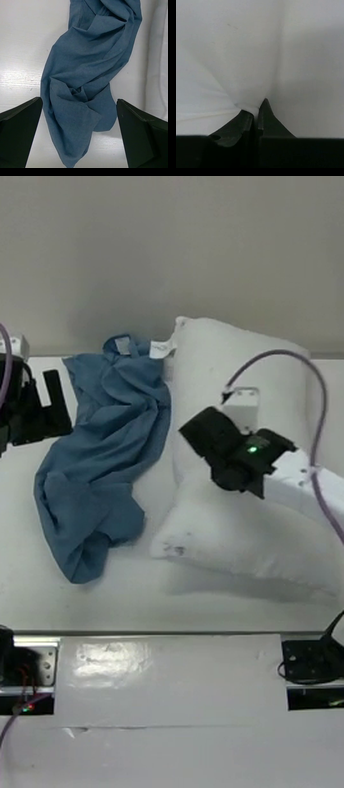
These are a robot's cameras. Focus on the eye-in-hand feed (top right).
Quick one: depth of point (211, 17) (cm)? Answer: approx. 19.7 centimetres
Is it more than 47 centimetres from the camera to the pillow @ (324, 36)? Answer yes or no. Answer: no
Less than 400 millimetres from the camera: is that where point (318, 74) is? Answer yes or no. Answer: yes
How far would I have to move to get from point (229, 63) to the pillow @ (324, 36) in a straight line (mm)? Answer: approx. 114 millimetres
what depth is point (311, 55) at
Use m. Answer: approx. 0.223 metres
